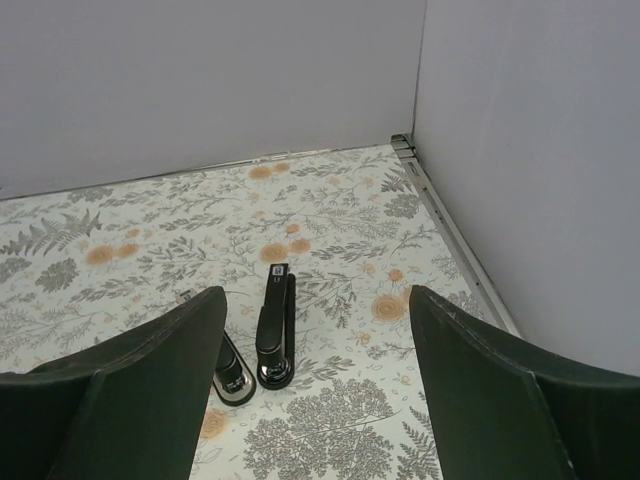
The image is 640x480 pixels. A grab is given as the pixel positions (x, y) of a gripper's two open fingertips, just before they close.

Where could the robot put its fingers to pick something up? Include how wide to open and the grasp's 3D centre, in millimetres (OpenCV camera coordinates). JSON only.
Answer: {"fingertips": [[257, 317], [297, 317]], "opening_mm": 48, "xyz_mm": [-50, 86, 460]}

